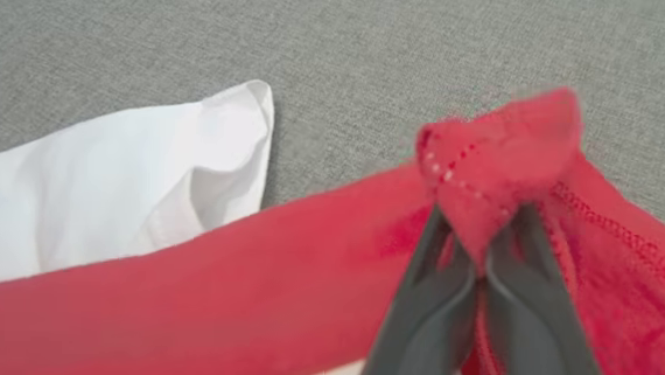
Prompt: closest to cam between the surface at <140, 240> and the surface at <629, 201>?
Response: the surface at <629, 201>

Prompt: Camera-to-surface at <33, 213> range, in m?
Response: about 0.21 m

Prompt: Tell which is farther away: the surface at <375, 241> or the surface at <300, 173>.
Response: the surface at <300, 173>

Prompt: How far is the surface at <442, 74> from where the picture was taken, in m?
Response: about 0.20 m

Prompt: Say the depth of the surface at <604, 110>. Answer in m.
Response: about 0.18 m

Prompt: how far between the surface at <300, 173> and the surface at <442, 74>
Answer in m.
Response: about 0.06 m

